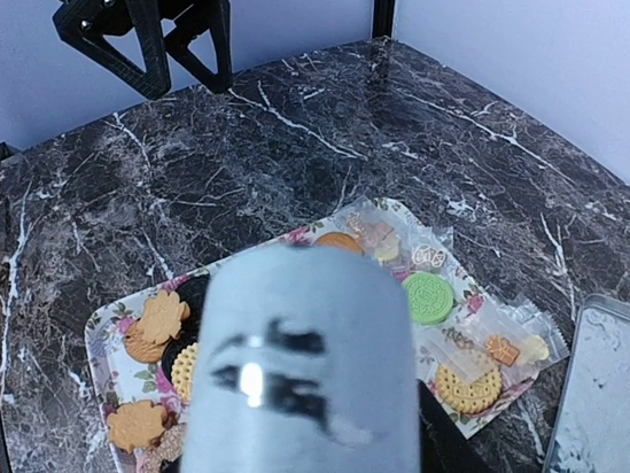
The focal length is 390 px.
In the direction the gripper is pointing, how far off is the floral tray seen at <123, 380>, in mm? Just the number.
97
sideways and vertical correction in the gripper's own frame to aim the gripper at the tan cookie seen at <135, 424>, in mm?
left 124, down 131
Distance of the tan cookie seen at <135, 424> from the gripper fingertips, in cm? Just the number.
19.0
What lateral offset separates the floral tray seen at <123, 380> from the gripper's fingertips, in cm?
left 15.0
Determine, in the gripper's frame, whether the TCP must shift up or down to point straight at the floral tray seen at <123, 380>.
down
